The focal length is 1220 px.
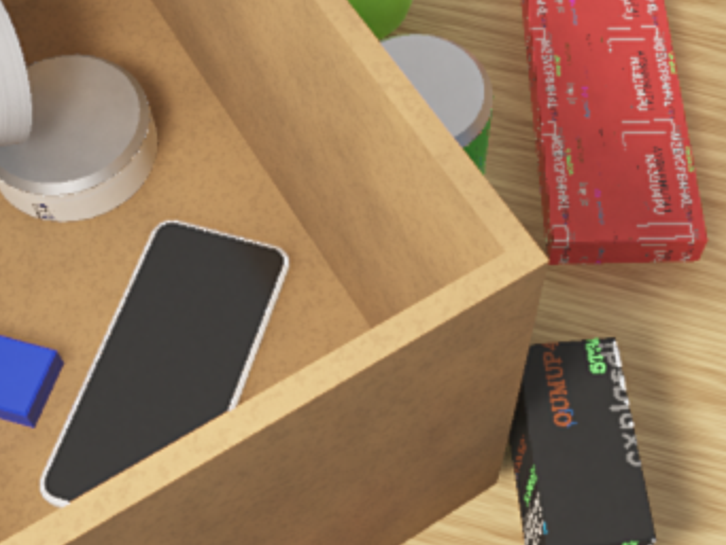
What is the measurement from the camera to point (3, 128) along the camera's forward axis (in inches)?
22.22

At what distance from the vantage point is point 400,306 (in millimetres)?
523

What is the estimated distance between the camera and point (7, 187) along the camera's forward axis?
0.608 meters

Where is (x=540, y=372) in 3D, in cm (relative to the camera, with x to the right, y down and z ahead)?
(7.4, 4.1, 51.6)

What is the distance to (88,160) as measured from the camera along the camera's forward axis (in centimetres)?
60.3

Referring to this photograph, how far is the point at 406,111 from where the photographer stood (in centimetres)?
39.4

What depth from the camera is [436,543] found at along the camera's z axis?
21.80 inches

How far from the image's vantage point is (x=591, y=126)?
0.623 metres

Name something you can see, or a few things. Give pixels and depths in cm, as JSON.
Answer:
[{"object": "phone", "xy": [168, 353], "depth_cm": 58.6}, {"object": "can", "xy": [77, 141], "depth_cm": 60.8}, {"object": "box", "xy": [578, 467], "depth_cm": 49.7}]

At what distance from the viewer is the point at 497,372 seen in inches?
16.91
